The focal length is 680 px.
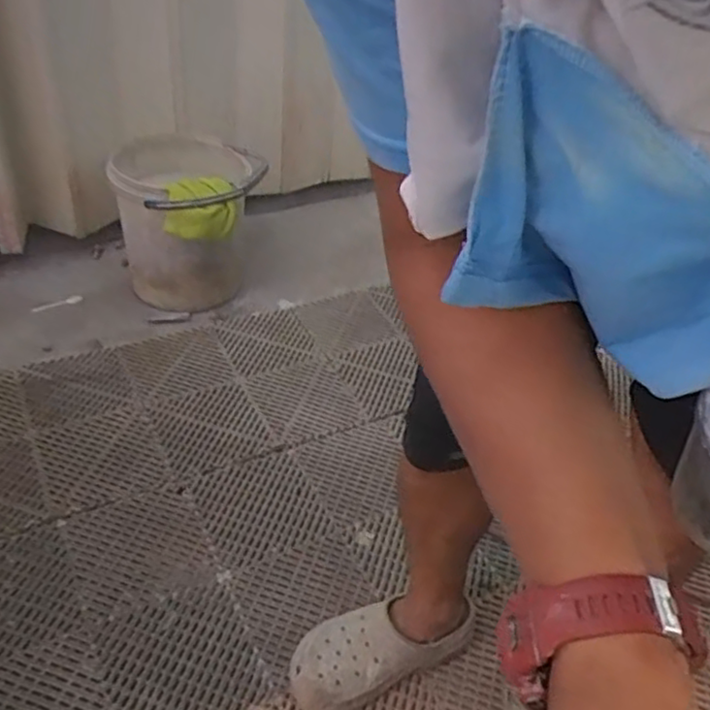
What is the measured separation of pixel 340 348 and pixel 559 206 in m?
1.252

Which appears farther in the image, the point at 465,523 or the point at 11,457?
the point at 11,457

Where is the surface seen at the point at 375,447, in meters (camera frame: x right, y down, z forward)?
(0.040, 0.177, 1.301)

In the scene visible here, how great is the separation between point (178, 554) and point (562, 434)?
90.3 centimetres

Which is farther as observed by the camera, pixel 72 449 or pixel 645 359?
pixel 72 449

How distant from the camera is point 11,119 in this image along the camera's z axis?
1426 millimetres

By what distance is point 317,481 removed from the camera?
4.009ft

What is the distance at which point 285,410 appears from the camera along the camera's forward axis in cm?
134.2

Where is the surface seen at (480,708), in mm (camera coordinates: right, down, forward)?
(174, 489, 942)

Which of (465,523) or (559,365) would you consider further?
(465,523)

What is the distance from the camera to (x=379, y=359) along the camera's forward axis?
4.877 ft

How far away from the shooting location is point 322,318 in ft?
5.219

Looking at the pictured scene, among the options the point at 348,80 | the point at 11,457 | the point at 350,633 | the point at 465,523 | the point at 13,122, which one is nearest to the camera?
the point at 348,80

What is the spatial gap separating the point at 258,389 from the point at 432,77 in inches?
46.05

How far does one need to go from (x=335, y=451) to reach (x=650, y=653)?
41.73 inches

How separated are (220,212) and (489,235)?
120.1cm

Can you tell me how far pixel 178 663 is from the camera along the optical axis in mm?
946

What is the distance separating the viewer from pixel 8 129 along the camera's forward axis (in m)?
1.423

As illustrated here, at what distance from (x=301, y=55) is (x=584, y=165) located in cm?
162.1

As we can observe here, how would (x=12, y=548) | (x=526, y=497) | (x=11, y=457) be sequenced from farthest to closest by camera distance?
(x=11, y=457), (x=12, y=548), (x=526, y=497)

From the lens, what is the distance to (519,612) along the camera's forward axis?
274 millimetres

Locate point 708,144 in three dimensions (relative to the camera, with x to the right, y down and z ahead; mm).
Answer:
(114, -68, 219)

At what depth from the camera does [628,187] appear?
0.235 m
